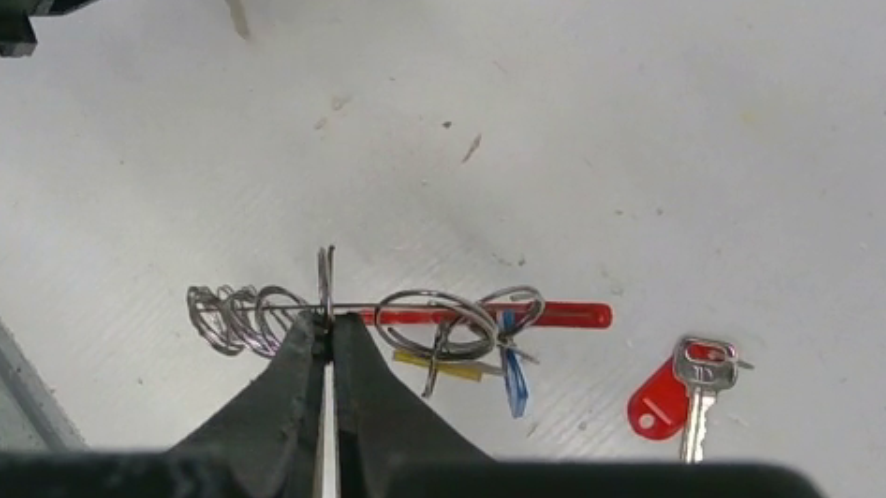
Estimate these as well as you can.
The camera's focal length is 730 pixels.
**Someone directly behind the camera, looking where it looks, wants to face the red tag @ [658, 410]. Should they turn left or right?**
Right.

**If the red tag @ [658, 410] were pushed directly toward the centre of the photo, which way would it move in the image, right or left?**
Left.

